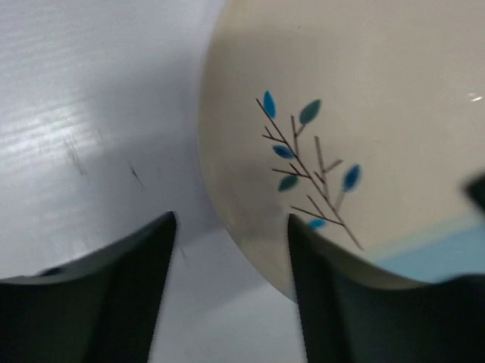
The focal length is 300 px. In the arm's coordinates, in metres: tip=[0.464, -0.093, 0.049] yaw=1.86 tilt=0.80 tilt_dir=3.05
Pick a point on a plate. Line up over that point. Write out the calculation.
Plate: pixel (342, 106)
Spot straight below the gripper: (212, 204)
Error right in the image: about 0.088 m
Error up in the image: about 0.063 m
Image right, in the arm's axes = (cos(yaw), sin(yaw)) = (cos(1.86), sin(1.86)) = (-0.285, 0.958)
Image up, in the arm's axes = (-sin(yaw), cos(yaw)) = (-0.958, -0.285)
Move = error right * image right + error up * image up = 0.088 * (-0.285, 0.958) + 0.063 * (-0.958, -0.285) = (-0.085, 0.066) m
New position = tip + move = (0.464, -0.093) + (-0.085, 0.066) = (0.379, -0.027) m
Length of the move = sqrt((-0.085)^2 + 0.066^2) = 0.108 m
Lined up before moving (within 0.02 m)? 0.108 >= 0.02, so no
